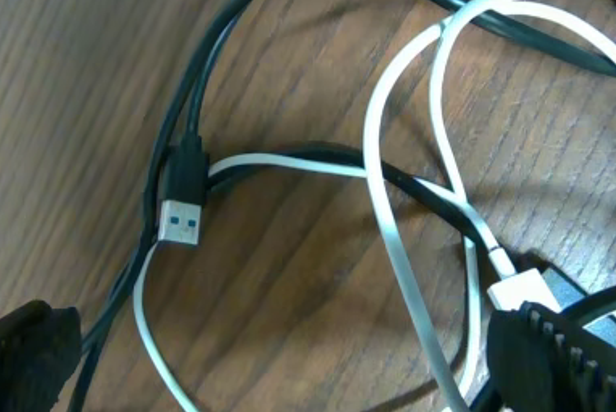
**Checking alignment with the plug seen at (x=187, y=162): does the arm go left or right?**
left

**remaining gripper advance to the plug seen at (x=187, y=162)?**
about 0.07 m

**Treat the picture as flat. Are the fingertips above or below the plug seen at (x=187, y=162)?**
below

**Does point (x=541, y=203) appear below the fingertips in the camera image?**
no

